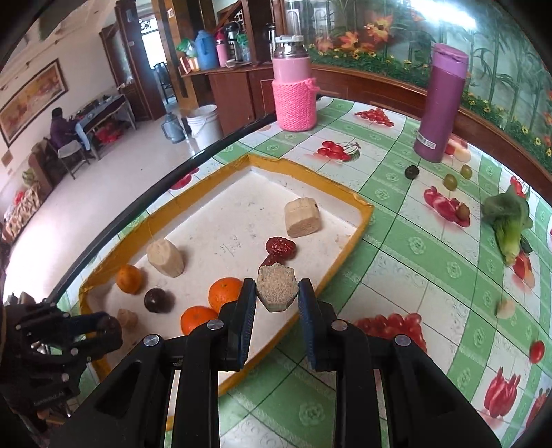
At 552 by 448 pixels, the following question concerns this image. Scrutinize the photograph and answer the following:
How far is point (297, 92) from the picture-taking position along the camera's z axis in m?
0.301

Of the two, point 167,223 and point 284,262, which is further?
point 167,223

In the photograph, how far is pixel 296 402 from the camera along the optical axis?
128 mm

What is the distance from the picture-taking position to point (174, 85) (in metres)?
1.679

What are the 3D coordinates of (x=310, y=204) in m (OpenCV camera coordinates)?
(0.036, -0.025, 0.206)

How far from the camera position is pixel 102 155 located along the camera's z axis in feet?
8.090

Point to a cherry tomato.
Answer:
(536, 352)

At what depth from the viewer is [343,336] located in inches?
2.77

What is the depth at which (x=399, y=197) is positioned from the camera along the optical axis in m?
0.245

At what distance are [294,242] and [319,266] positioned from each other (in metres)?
0.038

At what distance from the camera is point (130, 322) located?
16.8cm

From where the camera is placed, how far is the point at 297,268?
20.1cm

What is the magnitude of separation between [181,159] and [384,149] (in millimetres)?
1918

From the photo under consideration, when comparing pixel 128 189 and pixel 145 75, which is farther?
pixel 145 75

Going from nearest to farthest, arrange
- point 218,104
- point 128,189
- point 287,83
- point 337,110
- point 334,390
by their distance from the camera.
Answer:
point 334,390, point 287,83, point 337,110, point 218,104, point 128,189

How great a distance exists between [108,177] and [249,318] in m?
2.776

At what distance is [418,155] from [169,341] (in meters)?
0.428

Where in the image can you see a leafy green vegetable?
[511, 221]

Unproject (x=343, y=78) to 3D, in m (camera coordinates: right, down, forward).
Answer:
(0.372, -0.822, 0.886)
